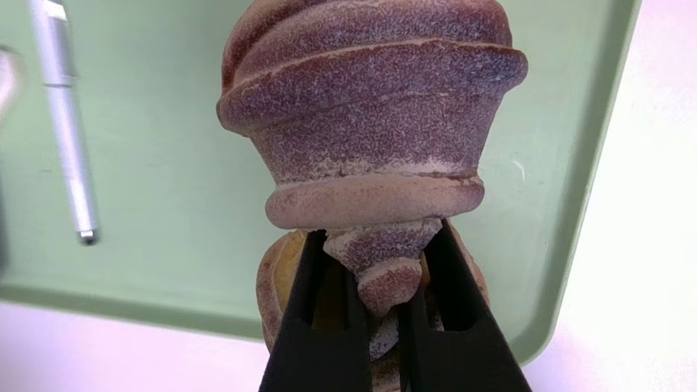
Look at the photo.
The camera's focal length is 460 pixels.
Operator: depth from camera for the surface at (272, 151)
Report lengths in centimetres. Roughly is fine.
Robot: The depth is 9 cm.
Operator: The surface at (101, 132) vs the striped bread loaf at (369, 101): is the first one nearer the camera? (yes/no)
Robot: no
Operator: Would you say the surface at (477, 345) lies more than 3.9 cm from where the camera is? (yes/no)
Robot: yes
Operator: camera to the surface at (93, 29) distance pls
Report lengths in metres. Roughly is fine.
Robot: The camera is 0.24 m from the surface at (93, 29).
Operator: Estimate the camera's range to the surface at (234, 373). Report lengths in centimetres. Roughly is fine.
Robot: The camera is 29 cm from the surface at (234, 373).
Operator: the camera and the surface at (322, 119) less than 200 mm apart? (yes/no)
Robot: yes
